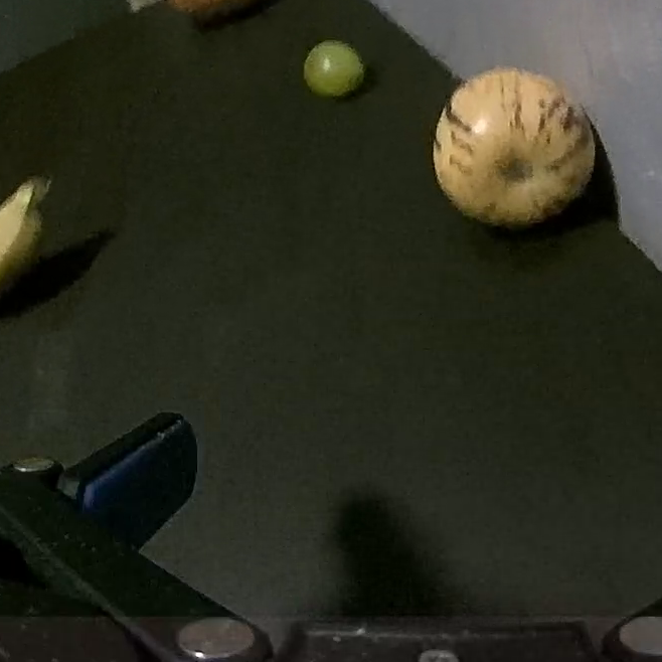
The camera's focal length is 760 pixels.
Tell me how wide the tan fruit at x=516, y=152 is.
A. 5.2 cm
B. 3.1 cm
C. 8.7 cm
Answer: A. 5.2 cm
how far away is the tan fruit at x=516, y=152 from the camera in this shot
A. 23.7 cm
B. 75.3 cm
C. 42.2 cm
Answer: A. 23.7 cm
